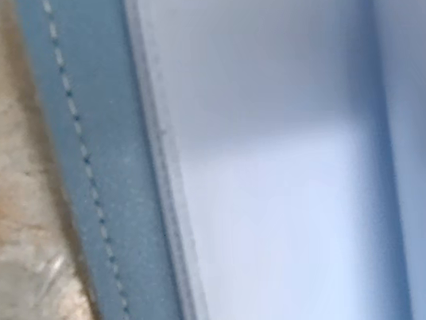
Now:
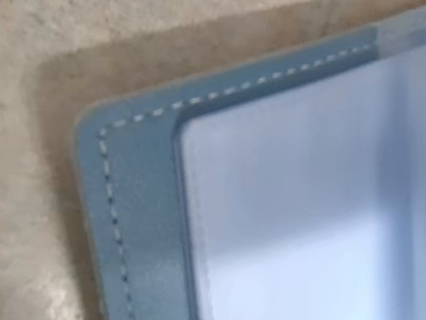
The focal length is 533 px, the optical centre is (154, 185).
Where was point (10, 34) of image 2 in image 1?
out of view
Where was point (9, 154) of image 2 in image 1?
out of view
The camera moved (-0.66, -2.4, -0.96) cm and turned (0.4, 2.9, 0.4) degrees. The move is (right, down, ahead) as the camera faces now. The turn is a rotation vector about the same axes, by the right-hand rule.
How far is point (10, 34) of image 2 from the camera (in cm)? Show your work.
In image 1: out of view, so can't triangulate
Depth ~ 7.2 cm
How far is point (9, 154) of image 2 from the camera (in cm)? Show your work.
In image 1: out of view, so can't triangulate
Depth ~ 7.5 cm
